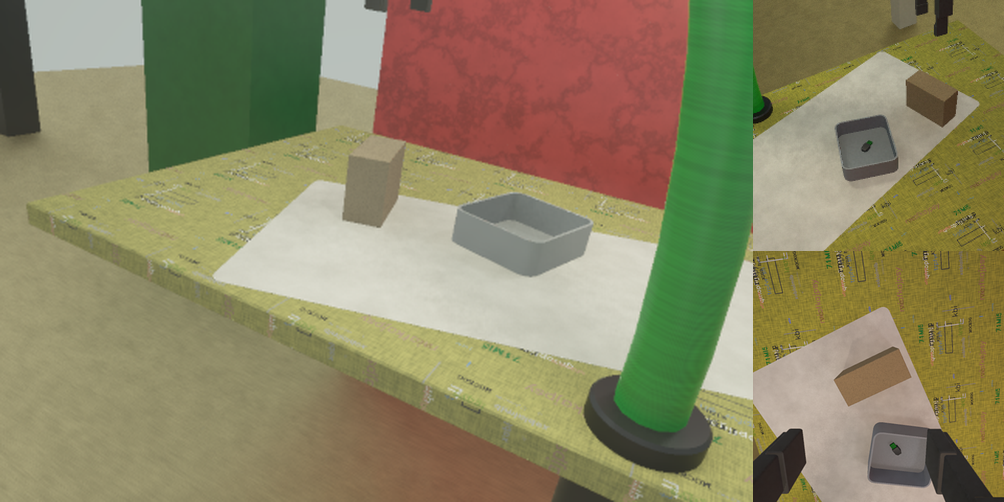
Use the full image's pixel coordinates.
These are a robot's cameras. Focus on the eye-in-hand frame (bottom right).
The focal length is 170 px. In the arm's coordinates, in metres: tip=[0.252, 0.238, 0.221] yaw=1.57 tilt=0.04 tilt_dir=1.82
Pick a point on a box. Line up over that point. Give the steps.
Box: pixel (872, 376)
Going straight down, the gripper lands at: (870, 382)
Error right in the image ≈ 0.003 m
Error up in the image ≈ 0.010 m
Image right, in the arm's axes = (cos(yaw), sin(yaw)) = (cos(1.57), sin(1.57)) = (0.001, 1.000)
Image up, in the arm's axes = (-sin(yaw), cos(yaw)) = (-1.000, 0.001)
Move = error right · image right + error up · image up = 0.003 · (0.001, 1.000) + 0.010 · (-1.000, 0.001) = (-0.010, 0.003) m
Target = tip + move = (0.252, 0.238) + (-0.010, 0.003) = (0.242, 0.241) m
Distance to move = √((-0.010)² + 0.003²) = 0.010 m
Already lined up (within 0.02 m)? 0.010 < 0.02, so yes
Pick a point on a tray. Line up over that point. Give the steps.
Tray: pixel (901, 464)
Going straight down, the gripper lands at: (870, 382)
Error right in the image ≈ 0.072 m
Error up in the image ≈ -0.233 m
Image right, in the arm's axes = (cos(yaw), sin(yaw)) = (cos(1.57), sin(1.57)) = (0.001, 1.000)
Image up, in the arm's axes = (-sin(yaw), cos(yaw)) = (-1.000, 0.001)
Move = error right · image right + error up · image up = 0.072 · (0.001, 1.000) + (-0.233) · (-1.000, 0.001) = (0.233, 0.072) m
Target = tip + move = (0.252, 0.238) + (0.233, 0.072) = (0.485, 0.310) m
Distance to move = √(0.233² + 0.072²) = 0.244 m
Already lined up (within 0.02 m)? 0.244 ≥ 0.02, so no
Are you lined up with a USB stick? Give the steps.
USB stick: pixel (895, 448)
Going straight down, the gripper lands at: (870, 382)
Error right in the image ≈ 0.056 m
Error up in the image ≈ -0.181 m
Image right, in the arm's axes = (cos(yaw), sin(yaw)) = (cos(1.57), sin(1.57)) = (0.001, 1.000)
Image up, in the arm's axes = (-sin(yaw), cos(yaw)) = (-1.000, 0.001)
Move = error right · image right + error up · image up = 0.056 · (0.001, 1.000) + (-0.181) · (-1.000, 0.001) = (0.181, 0.056) m
Target = tip + move = (0.252, 0.238) + (0.181, 0.056) = (0.433, 0.294) m
Distance to move = √(0.181² + 0.056²) = 0.189 m
Lined up (within 0.02 m)? 0.189 ≥ 0.02, so no
